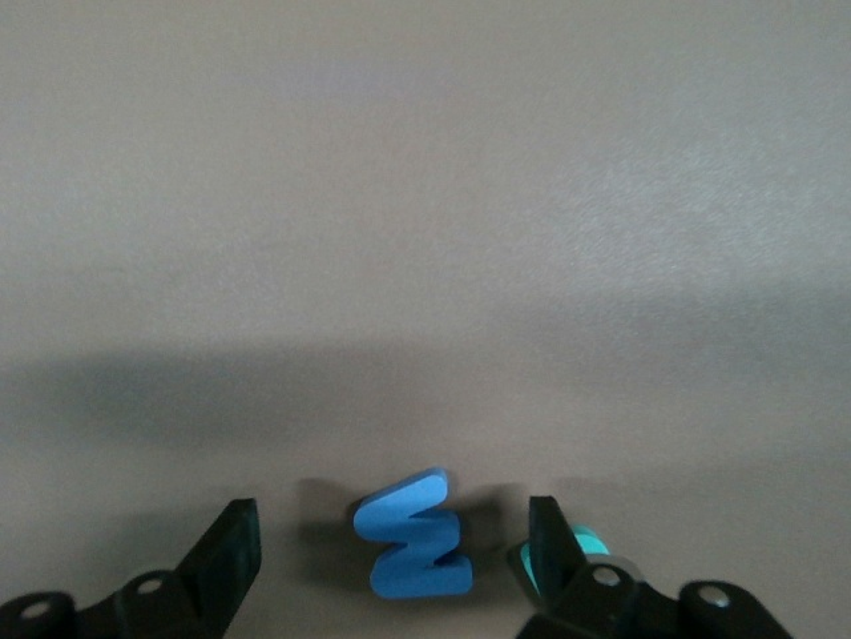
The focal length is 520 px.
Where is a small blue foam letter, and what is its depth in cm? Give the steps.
Pixel: (420, 566)
Edge pixels: (396, 485), (426, 595)
Apparent size = √((426 − 396)² + (595 − 485)²) = 114 px
Actual size ≈ 3.7 cm
Distance from the camera = focal length × actual size / apparent size = 520 × 3.7 / 114 = 16.9 cm
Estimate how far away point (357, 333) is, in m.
0.170
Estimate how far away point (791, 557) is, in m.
0.164
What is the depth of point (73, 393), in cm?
17.5
